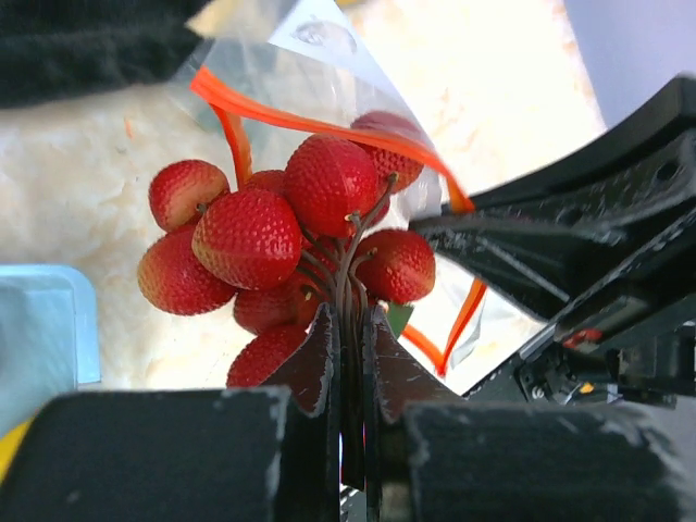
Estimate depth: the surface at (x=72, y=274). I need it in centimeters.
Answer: It's about 22.6cm away.
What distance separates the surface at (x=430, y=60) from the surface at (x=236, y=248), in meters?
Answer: Around 0.419m.
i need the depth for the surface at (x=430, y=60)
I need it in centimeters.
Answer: 47.2cm.
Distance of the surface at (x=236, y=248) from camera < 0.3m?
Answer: Yes.
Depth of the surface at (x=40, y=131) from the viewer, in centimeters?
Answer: I'd say 29.4cm.
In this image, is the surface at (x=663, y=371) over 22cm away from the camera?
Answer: Yes.
